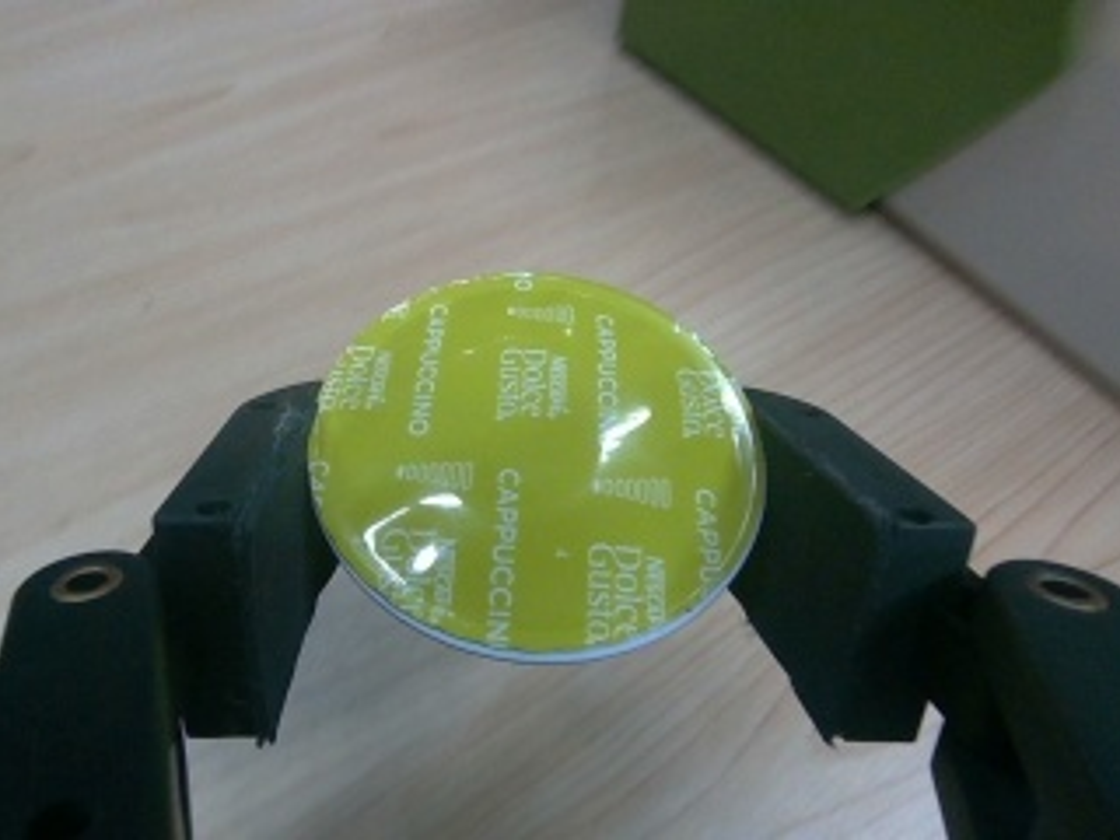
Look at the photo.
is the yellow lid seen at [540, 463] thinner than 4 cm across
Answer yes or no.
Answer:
no
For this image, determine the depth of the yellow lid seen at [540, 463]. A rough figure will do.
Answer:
approximately 0.09 m
